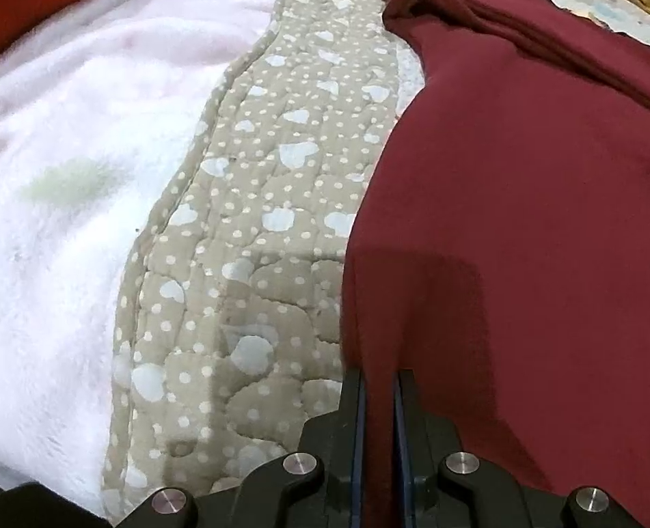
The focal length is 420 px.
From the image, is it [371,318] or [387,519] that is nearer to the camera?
[387,519]

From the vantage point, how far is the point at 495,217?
16.3cm

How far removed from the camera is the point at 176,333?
131 mm

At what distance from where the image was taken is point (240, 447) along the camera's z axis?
11.8 cm

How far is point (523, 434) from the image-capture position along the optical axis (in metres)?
0.118

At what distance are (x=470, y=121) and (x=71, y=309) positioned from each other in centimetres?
19.3

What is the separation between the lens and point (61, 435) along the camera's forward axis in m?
0.113

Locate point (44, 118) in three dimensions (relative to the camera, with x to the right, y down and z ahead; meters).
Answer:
(-0.155, -0.079, 0.182)

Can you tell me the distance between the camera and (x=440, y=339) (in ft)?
0.430

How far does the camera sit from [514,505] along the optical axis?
6.0cm

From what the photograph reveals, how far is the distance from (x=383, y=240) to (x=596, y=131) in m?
0.178

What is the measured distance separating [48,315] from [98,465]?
0.055m

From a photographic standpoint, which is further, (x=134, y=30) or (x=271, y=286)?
(x=134, y=30)

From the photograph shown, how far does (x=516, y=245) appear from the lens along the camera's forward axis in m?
0.157

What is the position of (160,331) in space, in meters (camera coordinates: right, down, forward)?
(-0.054, 0.021, 0.130)

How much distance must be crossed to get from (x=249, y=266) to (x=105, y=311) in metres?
0.055

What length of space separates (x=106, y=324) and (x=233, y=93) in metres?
0.135

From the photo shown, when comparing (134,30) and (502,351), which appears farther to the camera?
(134,30)

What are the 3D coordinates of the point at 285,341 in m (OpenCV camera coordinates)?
(-0.013, 0.025, 0.137)

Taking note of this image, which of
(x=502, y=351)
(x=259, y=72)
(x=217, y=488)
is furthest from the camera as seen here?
(x=259, y=72)

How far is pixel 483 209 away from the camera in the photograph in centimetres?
16.4

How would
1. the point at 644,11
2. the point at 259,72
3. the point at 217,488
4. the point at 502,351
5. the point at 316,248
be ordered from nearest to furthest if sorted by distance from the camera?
the point at 217,488 → the point at 502,351 → the point at 316,248 → the point at 259,72 → the point at 644,11

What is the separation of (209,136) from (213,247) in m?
0.063
